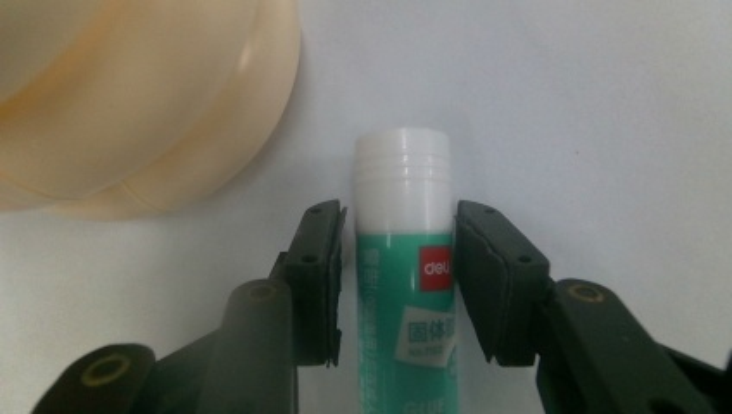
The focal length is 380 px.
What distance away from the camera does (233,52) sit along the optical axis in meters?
0.077

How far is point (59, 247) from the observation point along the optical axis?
0.122 meters

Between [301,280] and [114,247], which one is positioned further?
[114,247]

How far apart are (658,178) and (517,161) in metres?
0.040

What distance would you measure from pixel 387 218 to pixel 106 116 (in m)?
0.053

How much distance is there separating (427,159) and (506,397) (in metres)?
0.076

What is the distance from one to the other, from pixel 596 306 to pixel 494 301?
1.7 cm

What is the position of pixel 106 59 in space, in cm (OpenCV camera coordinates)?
(-4.0, -2.2, 5.7)

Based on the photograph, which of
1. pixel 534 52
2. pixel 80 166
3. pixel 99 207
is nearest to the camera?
pixel 80 166

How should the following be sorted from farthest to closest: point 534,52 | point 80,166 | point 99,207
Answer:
point 534,52 → point 99,207 → point 80,166

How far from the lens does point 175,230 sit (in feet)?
0.392

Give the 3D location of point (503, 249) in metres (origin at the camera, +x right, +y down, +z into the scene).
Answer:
(0.026, 0.008, 0.072)

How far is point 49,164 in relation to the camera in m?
0.063

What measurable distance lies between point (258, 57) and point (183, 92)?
0.025 m

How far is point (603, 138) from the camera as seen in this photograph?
0.360ft

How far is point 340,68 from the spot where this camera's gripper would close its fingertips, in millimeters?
54

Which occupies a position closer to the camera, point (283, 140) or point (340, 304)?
point (340, 304)

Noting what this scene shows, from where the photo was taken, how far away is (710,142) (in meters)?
0.107

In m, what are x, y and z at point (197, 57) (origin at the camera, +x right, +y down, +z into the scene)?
(-0.031, -0.027, 0.068)

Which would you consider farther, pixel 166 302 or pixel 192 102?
pixel 166 302

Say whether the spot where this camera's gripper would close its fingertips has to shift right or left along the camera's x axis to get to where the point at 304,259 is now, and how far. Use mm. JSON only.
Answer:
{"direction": "left", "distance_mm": 20}

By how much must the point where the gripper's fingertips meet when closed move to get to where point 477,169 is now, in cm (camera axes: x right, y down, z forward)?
(2.5, -1.7, 0.0)

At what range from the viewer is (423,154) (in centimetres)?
7.6

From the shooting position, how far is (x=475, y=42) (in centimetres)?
11.6

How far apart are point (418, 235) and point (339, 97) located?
2.44 inches

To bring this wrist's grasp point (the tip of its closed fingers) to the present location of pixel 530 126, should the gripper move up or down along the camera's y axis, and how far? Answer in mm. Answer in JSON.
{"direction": "up", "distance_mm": 30}

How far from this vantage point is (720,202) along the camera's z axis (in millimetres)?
105
